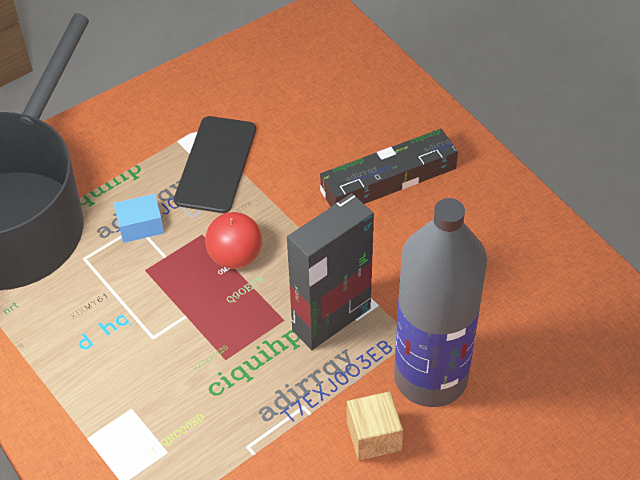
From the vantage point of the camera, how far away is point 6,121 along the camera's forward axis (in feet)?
5.111

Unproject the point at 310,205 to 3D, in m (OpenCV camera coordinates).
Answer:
(-0.012, -0.046, 1.598)

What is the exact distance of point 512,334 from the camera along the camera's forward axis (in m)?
1.472

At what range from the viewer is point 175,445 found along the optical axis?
138.7 cm

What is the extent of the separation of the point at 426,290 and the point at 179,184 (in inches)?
19.46

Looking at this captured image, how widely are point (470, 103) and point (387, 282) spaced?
1.296 metres

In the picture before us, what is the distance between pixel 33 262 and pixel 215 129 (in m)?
0.326

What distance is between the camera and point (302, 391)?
1427mm

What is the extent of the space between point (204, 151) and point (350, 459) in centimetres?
49.5

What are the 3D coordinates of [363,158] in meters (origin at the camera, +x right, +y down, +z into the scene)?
(0.057, -0.107, 1.597)

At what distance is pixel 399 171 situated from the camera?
1.582 metres

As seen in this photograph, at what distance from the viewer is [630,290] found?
1.509 m

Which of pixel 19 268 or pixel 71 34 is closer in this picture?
pixel 19 268

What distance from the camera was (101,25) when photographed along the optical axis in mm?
2912

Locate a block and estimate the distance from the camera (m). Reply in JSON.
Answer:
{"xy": [374, 426], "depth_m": 1.342}

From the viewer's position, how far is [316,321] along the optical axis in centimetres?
141.9

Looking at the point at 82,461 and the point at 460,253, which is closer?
the point at 460,253

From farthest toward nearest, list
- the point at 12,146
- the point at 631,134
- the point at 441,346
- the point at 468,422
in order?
the point at 631,134
the point at 12,146
the point at 468,422
the point at 441,346
